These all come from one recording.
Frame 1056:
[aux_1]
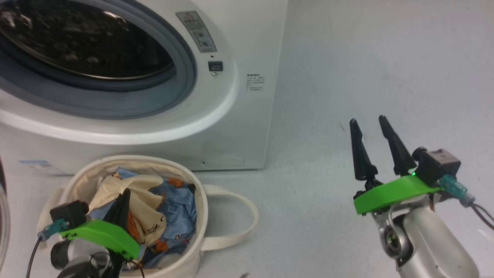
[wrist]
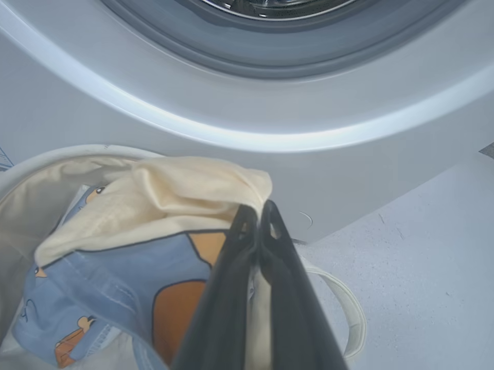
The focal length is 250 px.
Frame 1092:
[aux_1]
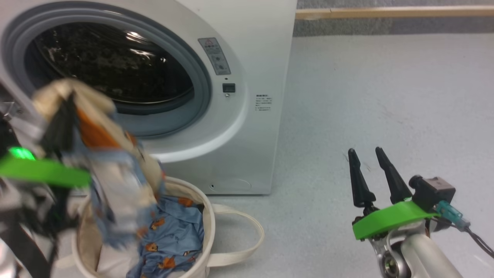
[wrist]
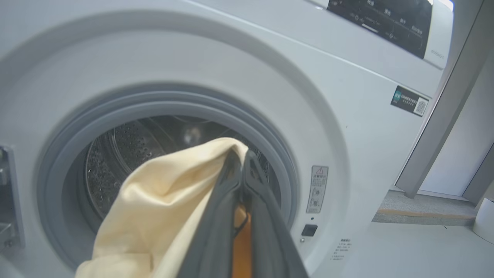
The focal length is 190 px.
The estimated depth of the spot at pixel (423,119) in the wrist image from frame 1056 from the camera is 22 centimetres.
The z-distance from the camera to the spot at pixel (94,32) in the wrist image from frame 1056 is 21 centimetres.
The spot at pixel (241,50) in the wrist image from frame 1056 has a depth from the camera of 23 centimetres.
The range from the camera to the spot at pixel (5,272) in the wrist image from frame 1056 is 25 centimetres.
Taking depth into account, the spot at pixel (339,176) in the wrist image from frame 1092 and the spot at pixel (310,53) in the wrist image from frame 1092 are 17 centimetres apart.
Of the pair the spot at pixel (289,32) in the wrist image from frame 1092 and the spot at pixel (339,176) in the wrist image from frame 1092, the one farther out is the spot at pixel (339,176) in the wrist image from frame 1092.
